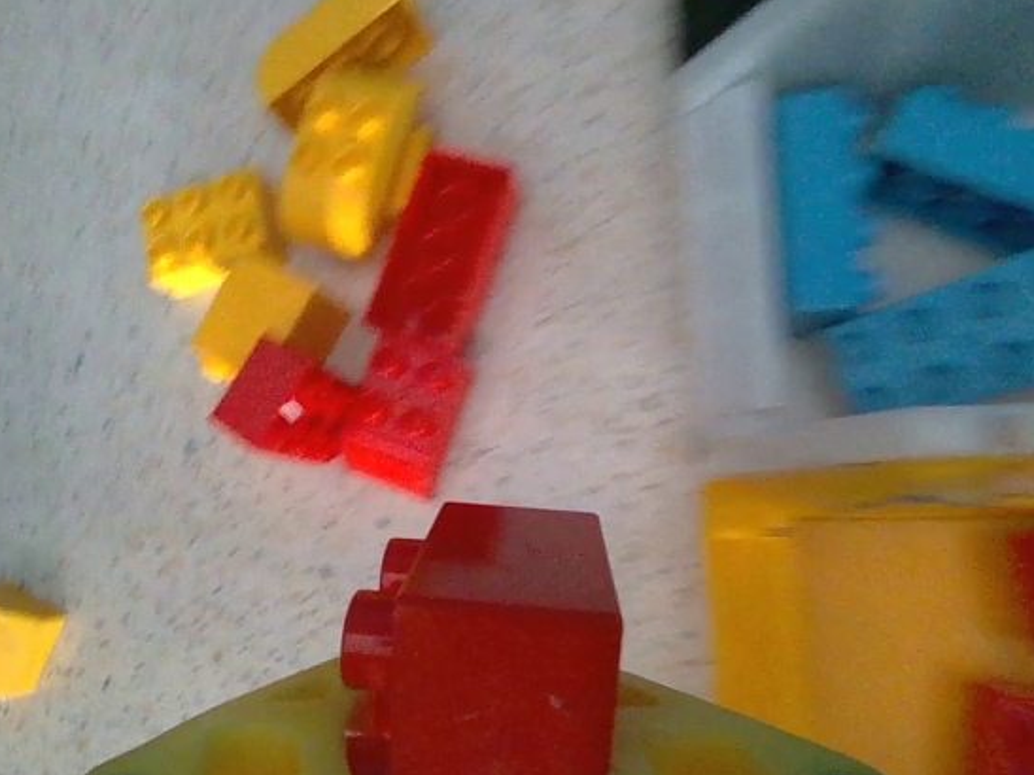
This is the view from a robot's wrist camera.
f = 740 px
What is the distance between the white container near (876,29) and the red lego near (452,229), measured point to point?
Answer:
The white container near (876,29) and the red lego near (452,229) sit about 5.0 in from each other.
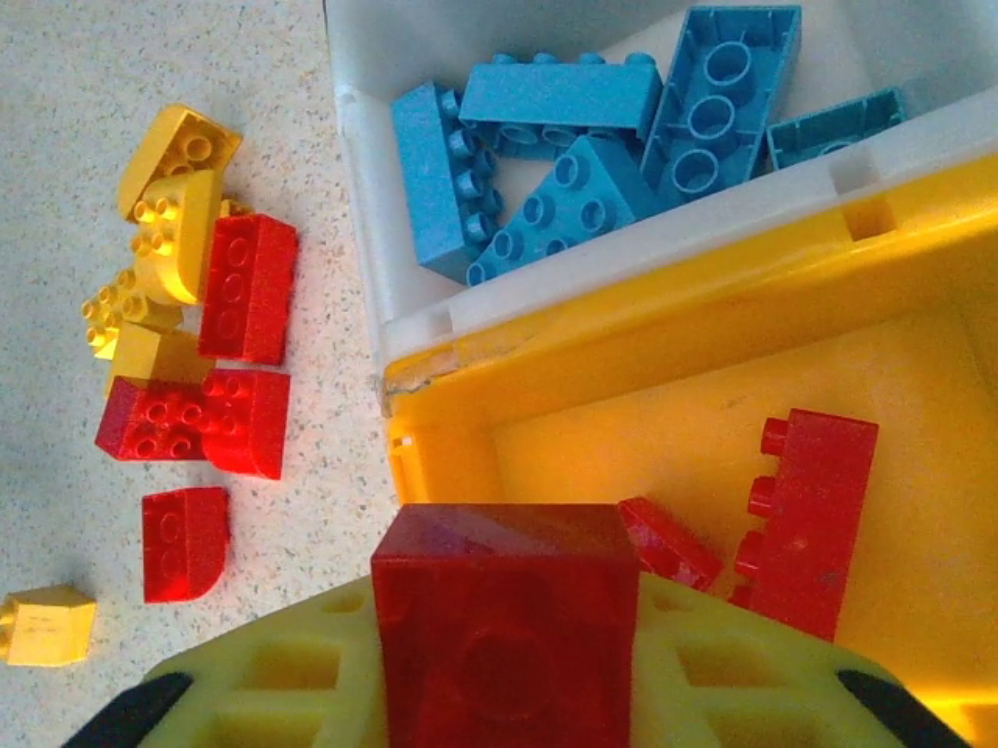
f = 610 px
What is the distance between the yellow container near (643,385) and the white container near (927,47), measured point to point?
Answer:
The yellow container near (643,385) and the white container near (927,47) sit about 4.1 in from each other.
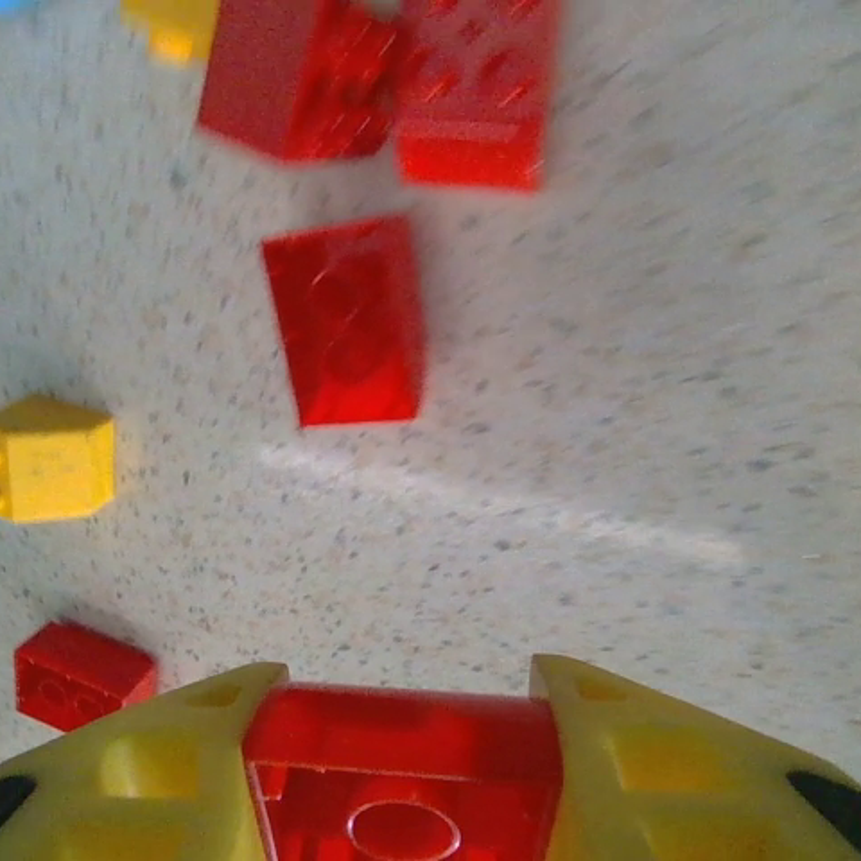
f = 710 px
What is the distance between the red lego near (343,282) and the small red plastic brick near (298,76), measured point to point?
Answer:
The red lego near (343,282) and the small red plastic brick near (298,76) sit about 1.9 in from each other.
